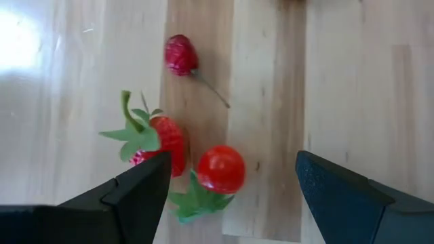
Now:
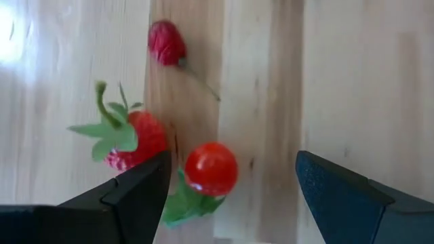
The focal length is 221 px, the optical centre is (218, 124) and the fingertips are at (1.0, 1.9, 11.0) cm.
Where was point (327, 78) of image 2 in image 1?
[328, 87]
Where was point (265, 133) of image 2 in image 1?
[270, 137]
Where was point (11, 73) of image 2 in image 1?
[39, 83]
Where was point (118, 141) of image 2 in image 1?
[142, 144]
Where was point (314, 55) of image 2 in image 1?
[316, 65]
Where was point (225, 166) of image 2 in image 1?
[234, 167]
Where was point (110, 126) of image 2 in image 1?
[134, 130]
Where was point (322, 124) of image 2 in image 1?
[323, 129]
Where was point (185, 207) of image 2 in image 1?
[196, 204]
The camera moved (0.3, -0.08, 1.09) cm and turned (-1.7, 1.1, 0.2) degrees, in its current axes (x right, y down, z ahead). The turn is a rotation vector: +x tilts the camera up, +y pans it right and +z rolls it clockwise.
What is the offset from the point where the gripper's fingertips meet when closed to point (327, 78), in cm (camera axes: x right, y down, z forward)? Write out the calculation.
Same point in image 1: (328, 87)
Lens distortion: small
Without the rotation = (328, 87) rotated by (1.7, -1.1, -0.2) degrees = (323, 80)
Parallax in x = 323 - 327 = -4 px, too small to triangulate
Depth ≈ 11.6 cm
Right of the camera = (x - centre x) * depth / focal length = (327 - 218) * 11.6 / 221 = 5.7 cm
Down from the camera = (y - centre y) * depth / focal length = (78 - 124) * 11.6 / 221 = -2.4 cm
Offset = (right, down, depth) - fingertips = (5.7, -2.4, 11.6) - (1.0, 1.9, 11.0) = (4.7, -4.3, 0.6) cm
Would the fingertips close on that exact spot? no
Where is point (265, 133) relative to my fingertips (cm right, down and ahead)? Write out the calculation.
Same point in image 1: (270, 137)
Lens distortion: small
Without the rotation = (270, 137) rotated by (1.7, -1.1, -0.2) degrees = (266, 130)
Parallax in y = 130 - 133 = -3 px, too small to triangulate
Depth ≈ 11.9 cm
Right of the camera = (x - centre x) * depth / focal length = (265 - 218) * 11.9 / 221 = 2.5 cm
Down from the camera = (y - centre y) * depth / focal length = (133 - 124) * 11.9 / 221 = 0.5 cm
Offset = (right, down, depth) - fingertips = (2.5, 0.5, 11.9) - (1.0, 1.9, 11.0) = (1.5, -1.4, 0.9) cm
Would the fingertips close on that exact spot? maybe
